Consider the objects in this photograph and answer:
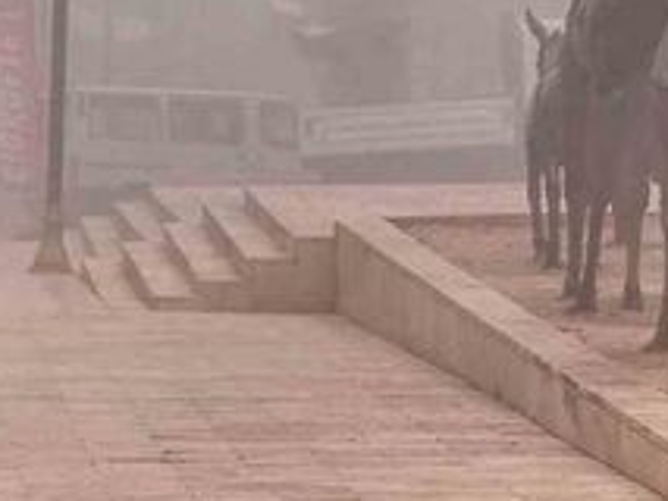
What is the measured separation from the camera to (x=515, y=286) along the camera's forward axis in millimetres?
30168

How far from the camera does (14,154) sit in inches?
2280

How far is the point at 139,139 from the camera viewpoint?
211 feet

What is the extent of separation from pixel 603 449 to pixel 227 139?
45553mm

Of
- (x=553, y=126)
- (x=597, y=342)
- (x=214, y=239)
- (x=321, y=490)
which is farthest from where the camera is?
(x=214, y=239)

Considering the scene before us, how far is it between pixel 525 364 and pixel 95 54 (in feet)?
167

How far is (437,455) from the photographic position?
67.1 ft

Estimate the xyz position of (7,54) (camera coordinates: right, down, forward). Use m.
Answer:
(-4.03, -2.42, 57.65)

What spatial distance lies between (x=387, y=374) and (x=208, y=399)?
2.07 metres

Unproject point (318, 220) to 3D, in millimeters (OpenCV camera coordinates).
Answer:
(-118, -224, 34950)

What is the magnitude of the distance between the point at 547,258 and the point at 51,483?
12.9 m

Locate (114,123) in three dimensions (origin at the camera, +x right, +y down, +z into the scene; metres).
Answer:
(-3.03, -1.76, 64.41)

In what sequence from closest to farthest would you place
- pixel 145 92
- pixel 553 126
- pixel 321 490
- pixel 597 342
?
pixel 321 490, pixel 597 342, pixel 553 126, pixel 145 92

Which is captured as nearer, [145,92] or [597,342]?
[597,342]

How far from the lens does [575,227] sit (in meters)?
28.1

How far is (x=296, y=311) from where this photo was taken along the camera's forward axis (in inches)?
1305

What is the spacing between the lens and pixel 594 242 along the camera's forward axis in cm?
2726

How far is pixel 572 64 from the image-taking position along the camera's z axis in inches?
1092

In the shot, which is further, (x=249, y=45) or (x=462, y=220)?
(x=249, y=45)

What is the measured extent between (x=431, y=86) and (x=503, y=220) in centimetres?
3200

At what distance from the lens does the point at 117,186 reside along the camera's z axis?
6465 centimetres

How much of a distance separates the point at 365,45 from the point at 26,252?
22.1 metres

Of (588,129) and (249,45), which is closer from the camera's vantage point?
(588,129)
